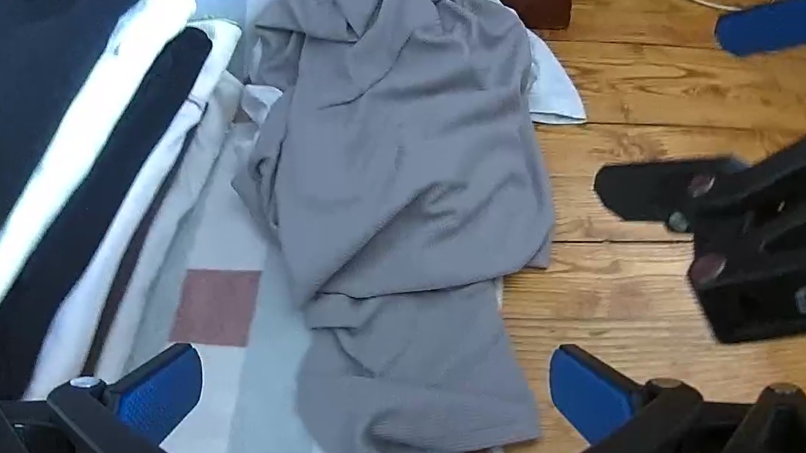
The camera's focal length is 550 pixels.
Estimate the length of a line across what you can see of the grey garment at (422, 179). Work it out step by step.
True size: about 24.8 cm
Endpoints: (247, 205), (542, 162)
Apparent size = sqrt((542 - 247)^2 + (205 - 162)^2) = 298 px
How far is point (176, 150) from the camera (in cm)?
42.4
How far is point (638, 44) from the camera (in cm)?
55.9
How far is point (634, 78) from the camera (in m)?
0.527
